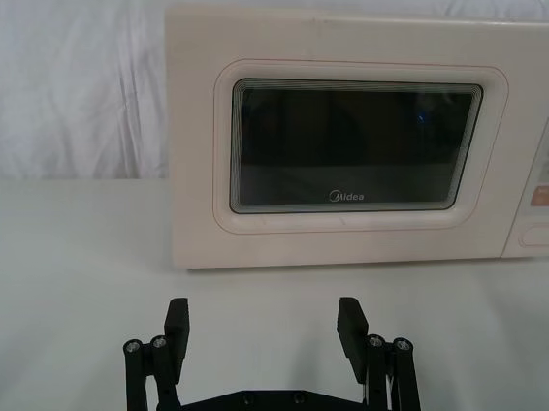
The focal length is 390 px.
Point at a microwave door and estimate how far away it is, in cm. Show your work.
Position in the image: (355, 140)
Opposite edges: (231, 145), (468, 151)
Apparent size = √((468 - 231)² + (151 - 145)²) = 237 px
Real size ≈ 22.9 cm
Depth = focal length · real size / apparent size = 390 · 22.9 / 237 = 37.7 cm
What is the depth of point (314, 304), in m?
0.362
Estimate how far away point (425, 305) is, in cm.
36.1
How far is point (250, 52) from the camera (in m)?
0.303
